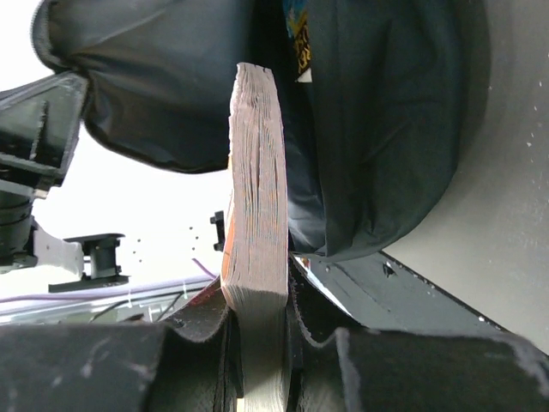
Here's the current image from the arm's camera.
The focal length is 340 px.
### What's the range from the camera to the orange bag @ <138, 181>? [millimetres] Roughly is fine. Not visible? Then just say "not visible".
not visible

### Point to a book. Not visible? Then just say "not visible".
<257, 172>

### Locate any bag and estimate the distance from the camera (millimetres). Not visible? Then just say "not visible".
<386, 130>, 258 millimetres

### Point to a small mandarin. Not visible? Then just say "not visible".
not visible

